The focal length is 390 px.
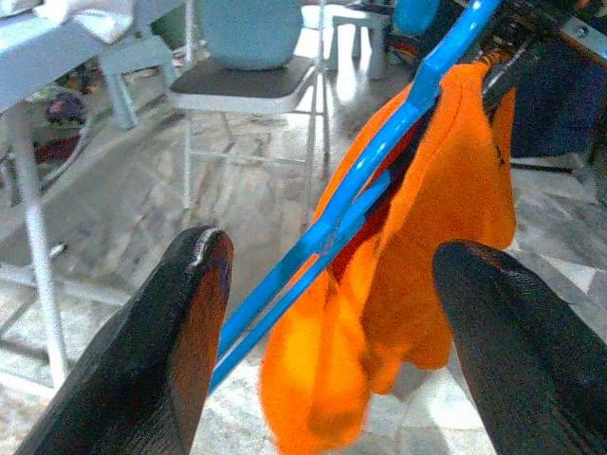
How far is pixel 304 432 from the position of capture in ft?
0.970

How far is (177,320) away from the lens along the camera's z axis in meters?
0.063

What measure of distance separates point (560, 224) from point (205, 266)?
4.375 feet

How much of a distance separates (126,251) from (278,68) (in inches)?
27.73

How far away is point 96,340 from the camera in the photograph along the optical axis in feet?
0.210

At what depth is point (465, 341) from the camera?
8.6cm

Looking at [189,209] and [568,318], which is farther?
[189,209]

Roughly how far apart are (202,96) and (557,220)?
3.611 ft

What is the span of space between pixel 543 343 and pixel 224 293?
68 mm

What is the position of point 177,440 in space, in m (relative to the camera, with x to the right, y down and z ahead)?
(-0.022, 0.037, 0.066)

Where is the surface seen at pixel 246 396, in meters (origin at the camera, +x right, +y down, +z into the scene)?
(-0.126, 0.368, 0.833)

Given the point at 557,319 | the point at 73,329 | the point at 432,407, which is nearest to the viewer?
the point at 557,319

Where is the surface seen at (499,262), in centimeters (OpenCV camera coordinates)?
(4.1, 0.7, 8.0)

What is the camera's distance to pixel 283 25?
3.453 feet

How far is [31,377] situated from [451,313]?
1.073 meters

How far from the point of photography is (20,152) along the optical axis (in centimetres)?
57.7

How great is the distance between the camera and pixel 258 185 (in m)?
1.363

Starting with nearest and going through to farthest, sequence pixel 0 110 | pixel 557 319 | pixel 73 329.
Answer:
1. pixel 557 319
2. pixel 0 110
3. pixel 73 329

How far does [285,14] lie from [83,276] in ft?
3.034

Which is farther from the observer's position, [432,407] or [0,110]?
[432,407]

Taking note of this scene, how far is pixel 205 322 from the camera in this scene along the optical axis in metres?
0.077

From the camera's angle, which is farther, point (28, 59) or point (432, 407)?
point (432, 407)

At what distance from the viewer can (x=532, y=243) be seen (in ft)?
3.595
